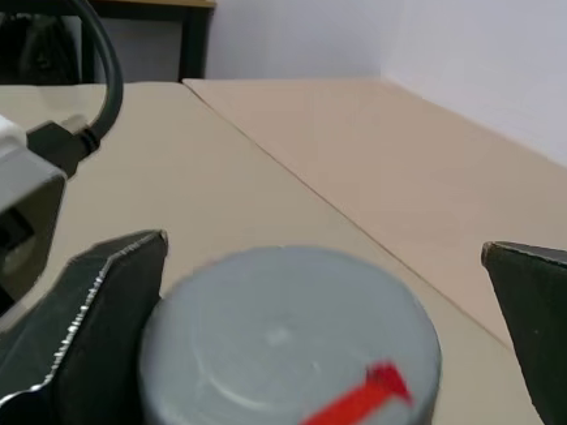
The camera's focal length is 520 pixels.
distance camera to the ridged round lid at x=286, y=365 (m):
0.070
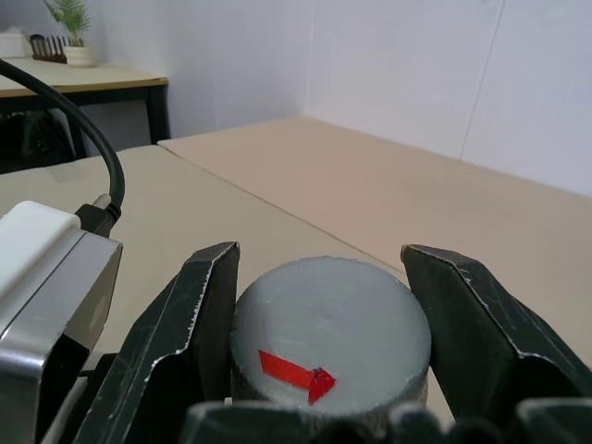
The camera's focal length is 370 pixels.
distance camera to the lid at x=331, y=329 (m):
0.077
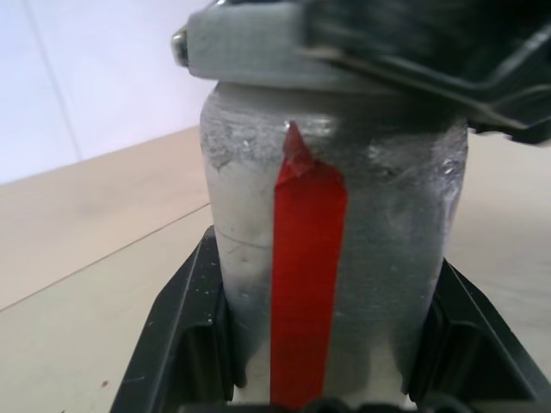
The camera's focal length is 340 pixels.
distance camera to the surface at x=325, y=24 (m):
0.048
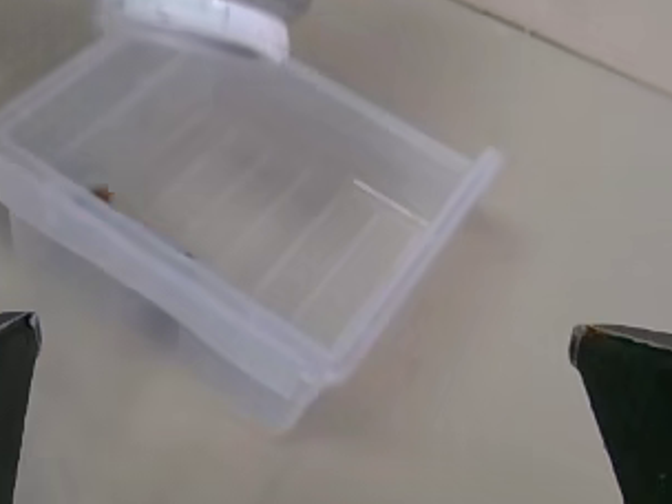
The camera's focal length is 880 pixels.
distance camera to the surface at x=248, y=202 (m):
0.261
